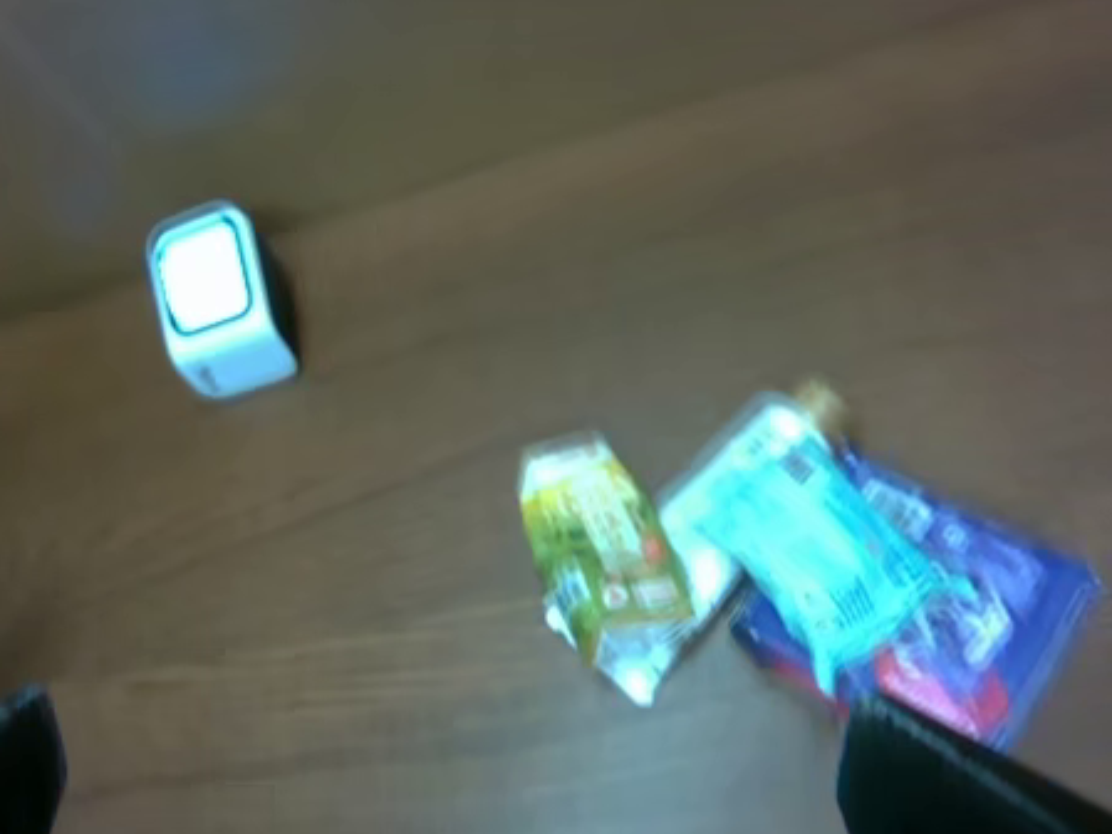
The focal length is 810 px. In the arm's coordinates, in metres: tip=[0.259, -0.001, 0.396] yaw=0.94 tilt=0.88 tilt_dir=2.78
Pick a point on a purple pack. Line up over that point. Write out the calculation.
Purple pack: at (967, 664)
Going straight down, the gripper lands at: (669, 774)
Error right in the image ≈ 0.144 m
Error up in the image ≈ 0.047 m
Image right, in the arm's axes = (cos(yaw), sin(yaw)) = (cos(0.94), sin(0.94)) = (0.590, 0.808)
Image up, in the arm's axes = (-sin(yaw), cos(yaw)) = (-0.808, 0.590)
Move = error right × image right + error up × image up = 0.144 × (0.590, 0.808) + 0.047 × (-0.808, 0.590) = (0.047, 0.144) m
Goal = tip + move = (0.259, -0.001) + (0.047, 0.144) = (0.306, 0.143) m
Length of the move = √(0.047² + 0.144²) = 0.151 m
Lined up already (within 0.02 m)? 0.151 ≥ 0.02, so no
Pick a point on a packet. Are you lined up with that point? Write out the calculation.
Packet: at (627, 612)
Going straight down, the gripper lands at: (669, 774)
Error right in the image ≈ -0.011 m
Error up in the image ≈ 0.079 m
Image right, in the arm's axes = (cos(yaw), sin(yaw)) = (cos(0.94), sin(0.94)) = (0.590, 0.808)
Image up, in the arm's axes = (-sin(yaw), cos(yaw)) = (-0.808, 0.590)
Move = error right × image right + error up × image up = -0.011 × (0.590, 0.808) + 0.079 × (-0.808, 0.590) = (-0.070, 0.038) m
Goal = tip + move = (0.259, -0.001) + (-0.070, 0.038) = (0.189, 0.037) m
Length of the move = √((-0.070)² + 0.038²) = 0.080 m
Lined up (within 0.02 m)? 0.080 ≥ 0.02, so no
